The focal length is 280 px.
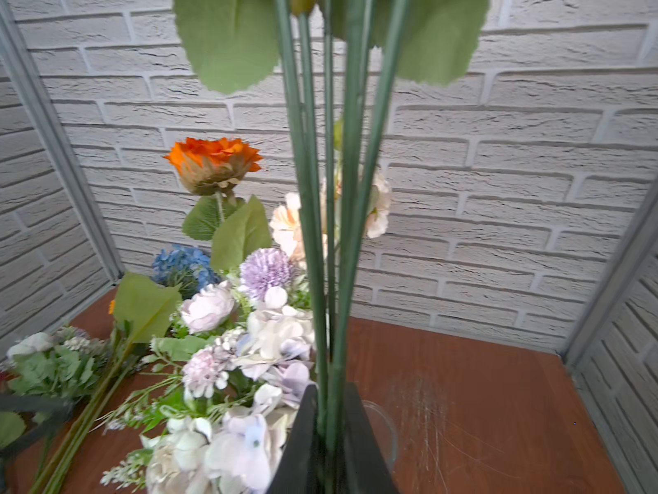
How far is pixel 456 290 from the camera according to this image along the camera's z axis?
2.021 ft

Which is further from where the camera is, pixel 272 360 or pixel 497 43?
pixel 497 43

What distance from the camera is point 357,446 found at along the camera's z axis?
67mm

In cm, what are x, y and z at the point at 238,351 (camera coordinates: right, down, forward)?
(-7.2, 7.7, 22.2)

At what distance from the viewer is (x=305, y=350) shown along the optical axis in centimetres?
21.4

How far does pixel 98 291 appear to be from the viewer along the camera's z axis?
0.824m

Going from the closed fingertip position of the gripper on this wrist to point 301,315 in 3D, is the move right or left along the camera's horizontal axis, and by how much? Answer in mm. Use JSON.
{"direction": "left", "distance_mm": 21}

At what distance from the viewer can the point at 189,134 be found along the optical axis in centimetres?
58.8

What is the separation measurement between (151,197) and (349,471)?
0.802 meters

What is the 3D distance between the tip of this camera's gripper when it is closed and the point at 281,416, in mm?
107

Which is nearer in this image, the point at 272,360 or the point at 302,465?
the point at 302,465

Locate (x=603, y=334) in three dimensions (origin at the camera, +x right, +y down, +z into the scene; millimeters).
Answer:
(528, 156, 536)

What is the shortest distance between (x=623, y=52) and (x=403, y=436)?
61.0cm

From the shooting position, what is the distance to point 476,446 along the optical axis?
1.485 ft

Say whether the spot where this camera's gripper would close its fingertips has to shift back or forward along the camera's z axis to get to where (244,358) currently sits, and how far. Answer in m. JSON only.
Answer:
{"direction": "forward", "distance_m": 0.125}

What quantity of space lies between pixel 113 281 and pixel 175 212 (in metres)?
0.357

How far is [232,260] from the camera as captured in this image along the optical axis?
287mm

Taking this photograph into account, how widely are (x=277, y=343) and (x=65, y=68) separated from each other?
2.519 ft

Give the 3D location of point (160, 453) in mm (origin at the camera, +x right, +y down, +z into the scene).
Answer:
(-108, 124, 181)

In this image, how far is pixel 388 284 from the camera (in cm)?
65.3

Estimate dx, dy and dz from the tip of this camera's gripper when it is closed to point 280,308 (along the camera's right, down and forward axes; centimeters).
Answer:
(-4.1, 0.1, 14.5)

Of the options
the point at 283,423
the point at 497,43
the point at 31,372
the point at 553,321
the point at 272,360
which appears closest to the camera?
the point at 283,423

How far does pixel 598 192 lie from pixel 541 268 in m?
0.155

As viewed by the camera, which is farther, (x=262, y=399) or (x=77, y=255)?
(x=77, y=255)

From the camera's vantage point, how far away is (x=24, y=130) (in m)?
0.616

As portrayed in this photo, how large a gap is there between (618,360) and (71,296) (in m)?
1.251

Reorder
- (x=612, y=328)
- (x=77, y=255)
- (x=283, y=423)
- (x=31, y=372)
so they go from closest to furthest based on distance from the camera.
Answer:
1. (x=283, y=423)
2. (x=31, y=372)
3. (x=612, y=328)
4. (x=77, y=255)
